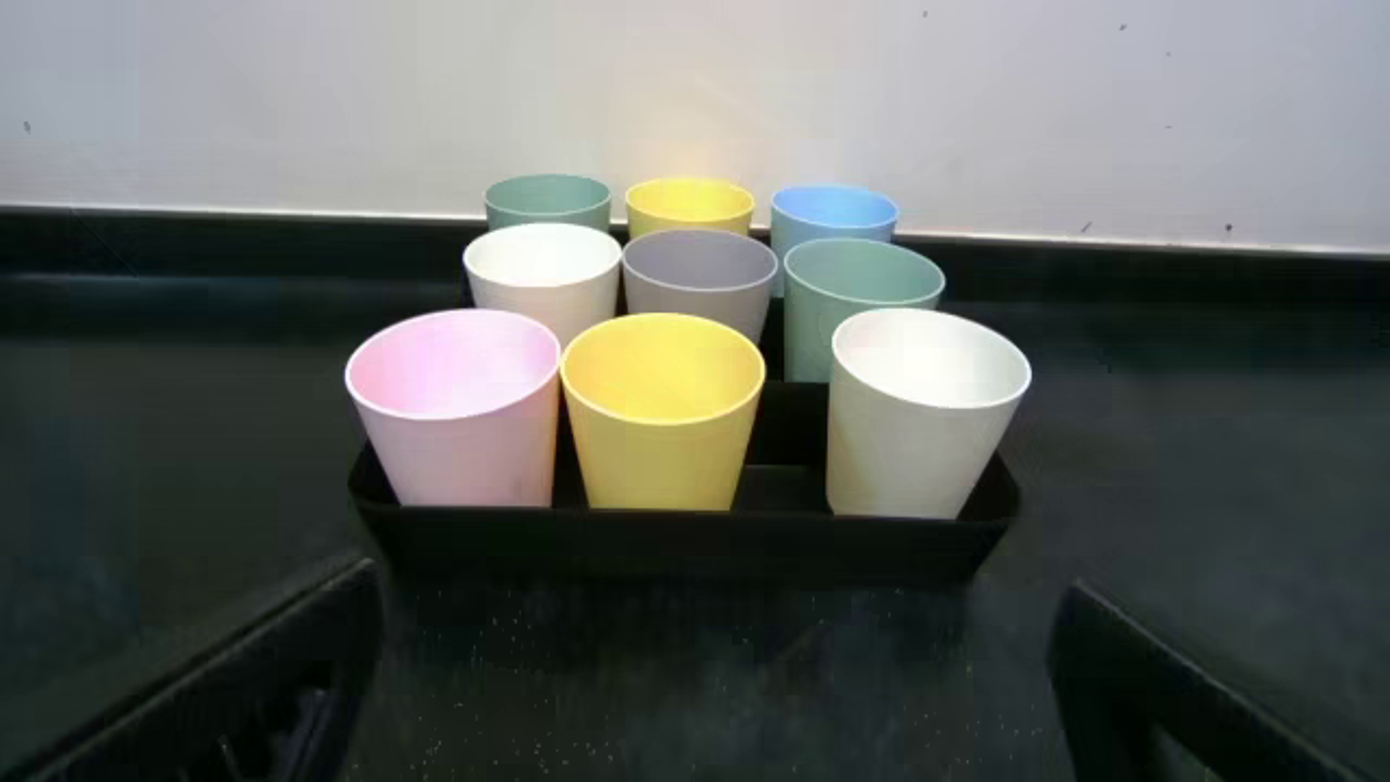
the cream cup real width (centimetres): 6.4
